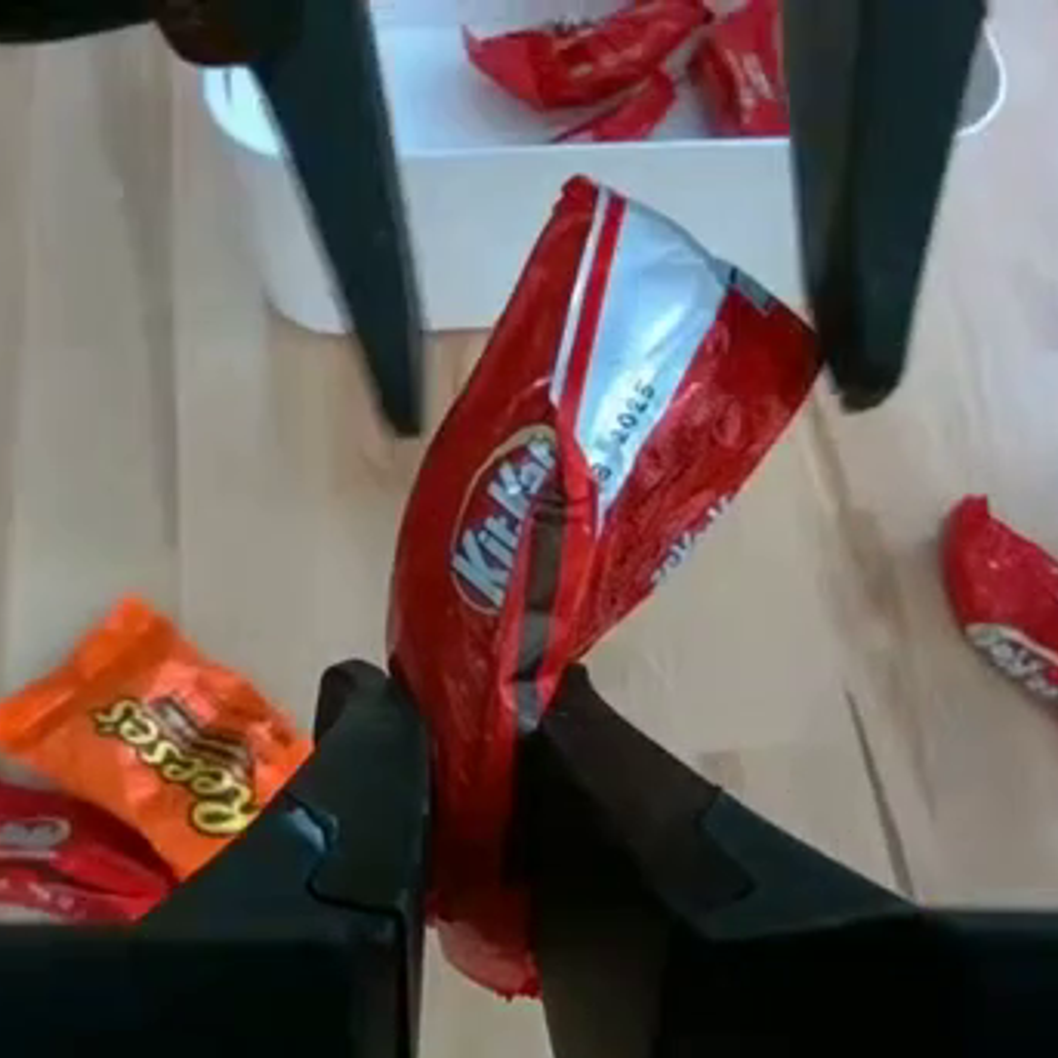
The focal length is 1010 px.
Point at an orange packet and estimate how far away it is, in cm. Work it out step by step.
Pixel: (158, 738)
Edge pixels: (91, 801), (203, 658)
Apparent size = √((203 − 91)² + (801 − 658)²) = 182 px
True size ≈ 4.5 cm
Distance = focal length × true size ÷ apparent size = 1010 × 4.5 ÷ 182 = 25.0 cm
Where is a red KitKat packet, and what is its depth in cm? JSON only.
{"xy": [1034, 621], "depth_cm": 25.7}
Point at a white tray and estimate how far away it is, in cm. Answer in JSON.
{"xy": [488, 171], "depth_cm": 23.1}
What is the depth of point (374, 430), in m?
0.291
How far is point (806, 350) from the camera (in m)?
0.103
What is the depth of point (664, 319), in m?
0.096
